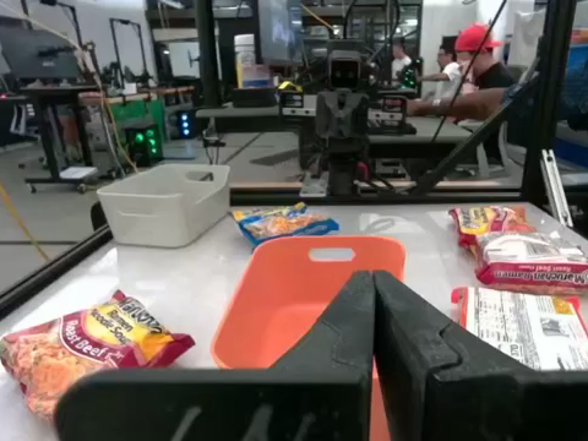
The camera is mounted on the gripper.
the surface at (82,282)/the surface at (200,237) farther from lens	The surface at (200,237)
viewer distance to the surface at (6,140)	195.1 inches
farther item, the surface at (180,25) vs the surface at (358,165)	The surface at (180,25)
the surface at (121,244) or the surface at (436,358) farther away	The surface at (121,244)
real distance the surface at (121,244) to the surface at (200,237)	4.5 inches
